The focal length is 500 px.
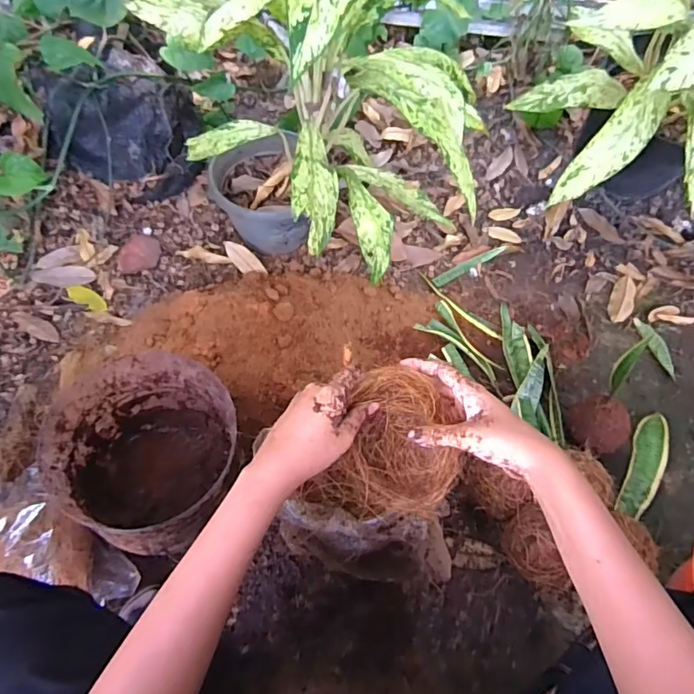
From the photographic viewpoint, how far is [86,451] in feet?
2.489

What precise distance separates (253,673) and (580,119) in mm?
1350

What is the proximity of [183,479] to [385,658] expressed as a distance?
0.410 m

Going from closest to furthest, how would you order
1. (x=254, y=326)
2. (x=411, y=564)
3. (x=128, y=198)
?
(x=411, y=564) < (x=254, y=326) < (x=128, y=198)

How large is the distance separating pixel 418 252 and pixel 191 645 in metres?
0.936

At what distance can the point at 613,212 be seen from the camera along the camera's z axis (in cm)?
116.0

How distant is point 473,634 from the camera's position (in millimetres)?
745

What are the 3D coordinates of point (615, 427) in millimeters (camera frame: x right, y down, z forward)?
(446, 134, 836)

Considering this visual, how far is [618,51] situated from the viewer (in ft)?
3.297

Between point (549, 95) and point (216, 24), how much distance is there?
636 mm

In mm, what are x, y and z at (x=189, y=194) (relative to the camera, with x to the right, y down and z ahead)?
(-361, -348, 1151)

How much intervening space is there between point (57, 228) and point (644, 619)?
1174mm

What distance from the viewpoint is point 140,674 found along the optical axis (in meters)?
0.342

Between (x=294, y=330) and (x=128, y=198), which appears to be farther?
(x=128, y=198)

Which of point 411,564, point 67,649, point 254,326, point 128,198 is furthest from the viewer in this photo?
point 128,198

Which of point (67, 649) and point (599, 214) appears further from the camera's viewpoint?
point (599, 214)

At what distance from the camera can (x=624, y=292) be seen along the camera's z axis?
1.081m

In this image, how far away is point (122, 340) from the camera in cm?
100.5

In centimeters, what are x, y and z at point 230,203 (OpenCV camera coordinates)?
(-22.5, -27.8, 97.7)

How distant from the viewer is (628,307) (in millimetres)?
1057

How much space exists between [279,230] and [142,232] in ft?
1.057

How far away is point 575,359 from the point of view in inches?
39.47

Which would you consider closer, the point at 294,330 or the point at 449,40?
the point at 294,330
